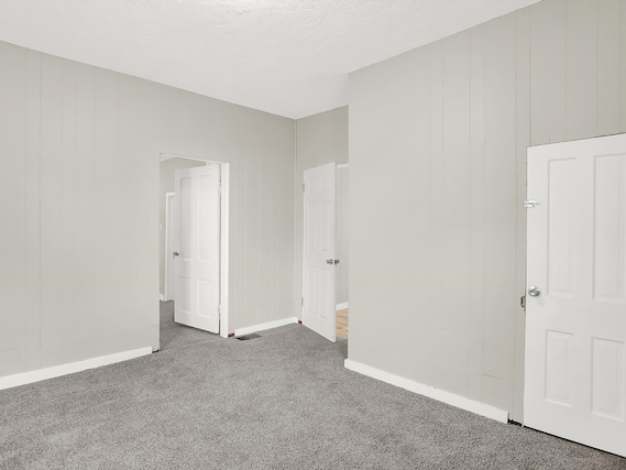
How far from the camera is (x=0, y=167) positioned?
317 cm

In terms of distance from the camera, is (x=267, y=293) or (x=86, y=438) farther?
(x=267, y=293)

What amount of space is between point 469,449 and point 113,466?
206 cm

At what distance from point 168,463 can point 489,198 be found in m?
2.67

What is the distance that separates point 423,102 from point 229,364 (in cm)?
295

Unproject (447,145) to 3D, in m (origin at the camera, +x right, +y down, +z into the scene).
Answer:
(1.04, -0.69, 3.07)

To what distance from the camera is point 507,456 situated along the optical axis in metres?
2.32

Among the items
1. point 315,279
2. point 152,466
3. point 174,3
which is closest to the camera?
point 152,466

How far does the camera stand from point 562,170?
2.50 m

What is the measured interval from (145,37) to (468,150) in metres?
2.64

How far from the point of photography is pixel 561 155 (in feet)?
8.21

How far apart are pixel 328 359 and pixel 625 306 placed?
2.53 m

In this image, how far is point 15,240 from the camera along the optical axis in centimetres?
325

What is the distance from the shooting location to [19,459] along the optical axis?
2220mm

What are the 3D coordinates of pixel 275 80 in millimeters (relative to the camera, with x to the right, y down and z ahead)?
(-380, -1562, 3994)

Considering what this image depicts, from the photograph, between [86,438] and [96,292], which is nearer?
[86,438]

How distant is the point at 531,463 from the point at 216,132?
4.20 m

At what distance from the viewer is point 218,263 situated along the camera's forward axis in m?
4.84

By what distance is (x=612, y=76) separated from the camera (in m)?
2.32

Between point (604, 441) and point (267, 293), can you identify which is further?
point (267, 293)

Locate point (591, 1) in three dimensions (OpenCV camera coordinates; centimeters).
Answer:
(168, -141, 240)

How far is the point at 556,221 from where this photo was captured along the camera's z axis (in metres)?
2.53

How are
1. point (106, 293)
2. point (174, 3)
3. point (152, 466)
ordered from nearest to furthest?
point (152, 466) < point (174, 3) < point (106, 293)
